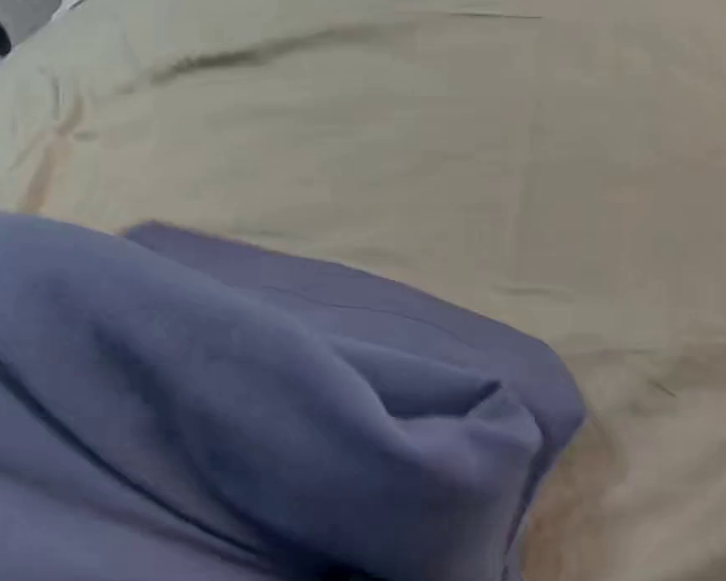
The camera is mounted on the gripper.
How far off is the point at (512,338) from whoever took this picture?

0.125 m

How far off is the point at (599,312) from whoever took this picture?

0.123 m

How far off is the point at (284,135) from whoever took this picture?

0.202 m

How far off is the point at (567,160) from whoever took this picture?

0.153 m

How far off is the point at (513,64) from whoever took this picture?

0.195 m

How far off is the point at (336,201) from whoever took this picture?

0.169 m

